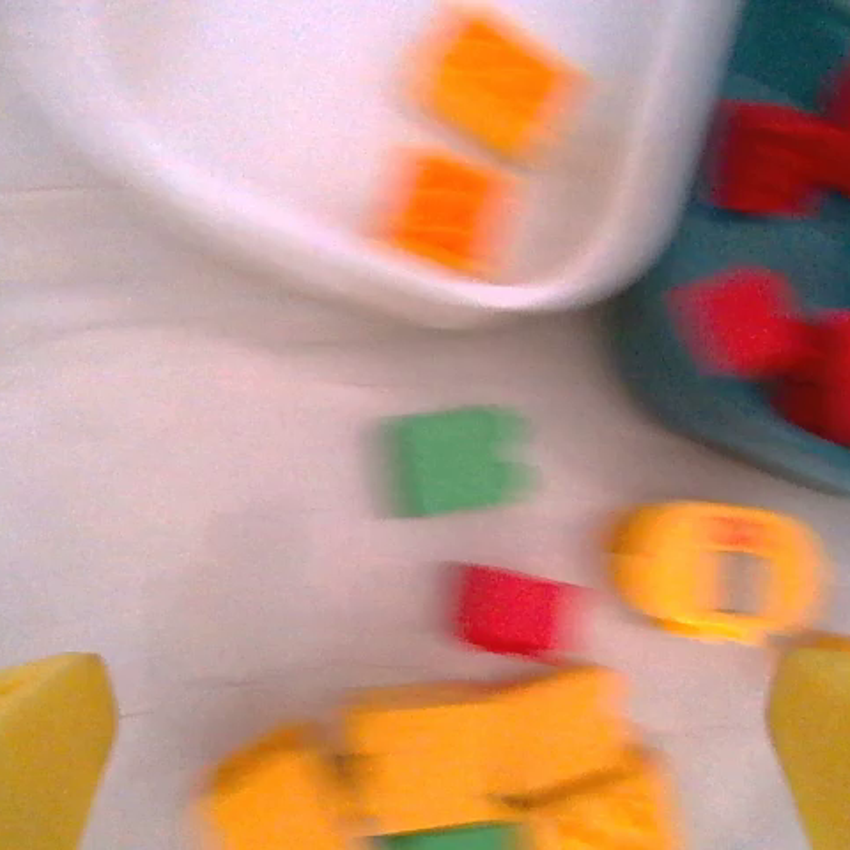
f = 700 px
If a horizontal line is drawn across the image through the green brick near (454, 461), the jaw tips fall below it.
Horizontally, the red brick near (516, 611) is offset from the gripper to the right.
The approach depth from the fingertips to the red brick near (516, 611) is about 88 mm.
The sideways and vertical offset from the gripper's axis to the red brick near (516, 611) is 23 mm right and 63 mm down.
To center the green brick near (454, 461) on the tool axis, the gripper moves 6 mm right and 33 mm down.
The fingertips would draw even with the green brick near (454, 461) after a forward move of 123 mm.
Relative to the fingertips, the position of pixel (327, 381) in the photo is higher.
